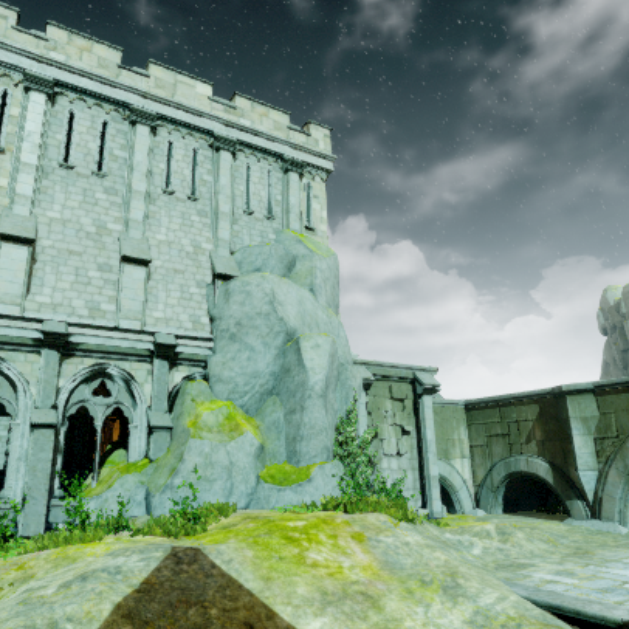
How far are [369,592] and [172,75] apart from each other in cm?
1882

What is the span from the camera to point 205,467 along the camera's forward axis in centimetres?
1386

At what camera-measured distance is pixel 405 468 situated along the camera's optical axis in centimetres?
1979

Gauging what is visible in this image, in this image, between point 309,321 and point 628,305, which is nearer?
point 309,321

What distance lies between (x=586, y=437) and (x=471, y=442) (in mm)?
5257

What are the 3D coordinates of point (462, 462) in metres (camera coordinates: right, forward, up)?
(6.45, 21.97, -6.53)

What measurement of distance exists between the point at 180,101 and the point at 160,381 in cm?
1081

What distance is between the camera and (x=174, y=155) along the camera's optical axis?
1853cm

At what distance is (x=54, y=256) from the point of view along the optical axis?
15.0 meters

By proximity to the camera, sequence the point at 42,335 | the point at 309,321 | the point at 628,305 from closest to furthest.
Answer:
the point at 42,335 → the point at 309,321 → the point at 628,305

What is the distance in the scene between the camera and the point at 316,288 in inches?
728

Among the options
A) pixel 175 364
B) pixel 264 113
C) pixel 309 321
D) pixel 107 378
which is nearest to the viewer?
pixel 107 378

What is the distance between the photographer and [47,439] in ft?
42.9

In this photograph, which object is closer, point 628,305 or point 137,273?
point 137,273

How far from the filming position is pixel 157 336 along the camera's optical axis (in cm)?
1541

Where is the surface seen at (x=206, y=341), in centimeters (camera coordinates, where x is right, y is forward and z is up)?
(-366, 1651, -92)

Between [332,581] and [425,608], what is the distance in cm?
160

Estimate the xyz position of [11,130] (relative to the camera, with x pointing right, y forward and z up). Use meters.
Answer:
(-9.72, 15.59, 5.86)

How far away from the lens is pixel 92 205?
53.4 ft

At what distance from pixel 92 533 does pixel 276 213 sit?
1352 cm

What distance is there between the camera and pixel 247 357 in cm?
1623

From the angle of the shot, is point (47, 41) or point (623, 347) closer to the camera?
point (47, 41)

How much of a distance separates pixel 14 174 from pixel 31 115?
2170 millimetres
